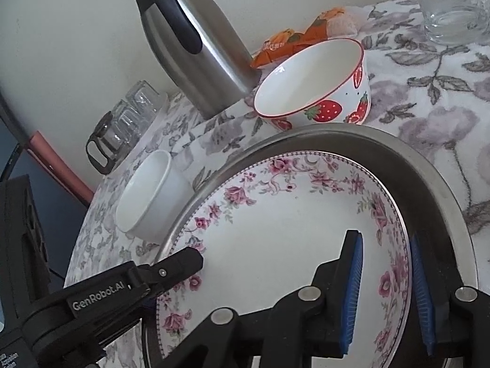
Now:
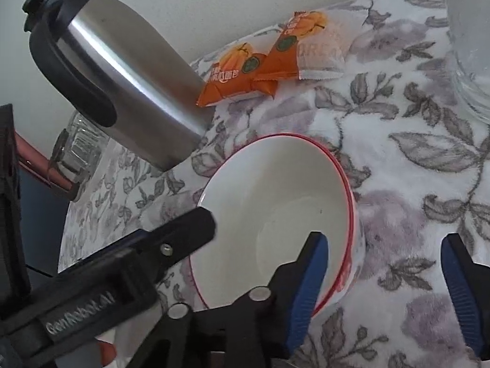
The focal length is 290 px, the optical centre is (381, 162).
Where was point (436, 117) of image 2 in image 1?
[414, 47]
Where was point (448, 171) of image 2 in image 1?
[421, 63]
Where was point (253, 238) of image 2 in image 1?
hidden
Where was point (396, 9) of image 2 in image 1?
[390, 8]
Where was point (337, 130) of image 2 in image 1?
hidden
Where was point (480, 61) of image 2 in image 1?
[432, 3]
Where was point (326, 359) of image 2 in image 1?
hidden
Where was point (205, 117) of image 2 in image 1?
[254, 78]
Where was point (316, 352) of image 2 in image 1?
hidden
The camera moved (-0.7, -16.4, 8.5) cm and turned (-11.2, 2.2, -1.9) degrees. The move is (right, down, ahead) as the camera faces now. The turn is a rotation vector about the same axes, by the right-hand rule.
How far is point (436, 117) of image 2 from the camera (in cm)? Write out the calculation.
In image 1: (414, 47)
Lens distortion: too large to triangulate
Estimated depth ≈ 20.8 cm
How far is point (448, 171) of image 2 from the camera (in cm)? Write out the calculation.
In image 1: (421, 63)
Lens distortion: small
With the camera's turn undone = (421, 63) rotated by (11.2, -2.2, 1.9) degrees = (417, -4)
Disparity in y = -4 - 171 = -175 px
Pixels from centre = -4 - 162 = -166 px
Depth = (focal length · move down - pixels from centre · move ahead) / disparity = (290 · (-16.4) - (-166) · 8.5) / (-175) = (-4756 - (-1411)) / (-175) = -3345 / (-175) = 19.1 cm
